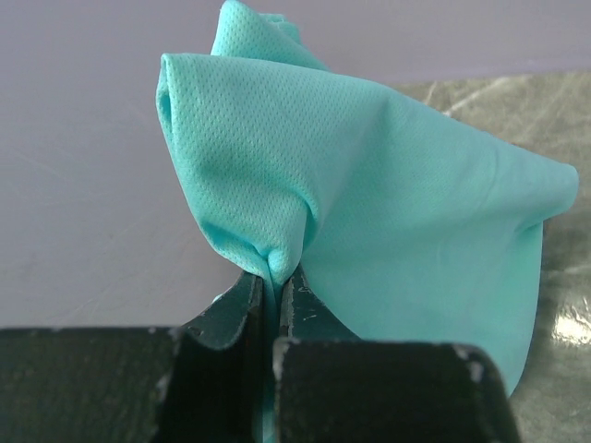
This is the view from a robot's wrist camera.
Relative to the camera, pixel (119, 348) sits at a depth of 33 mm.
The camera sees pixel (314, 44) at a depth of 410 mm.
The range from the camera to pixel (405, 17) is 314 mm.
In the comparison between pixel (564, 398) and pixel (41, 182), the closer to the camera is pixel (564, 398).
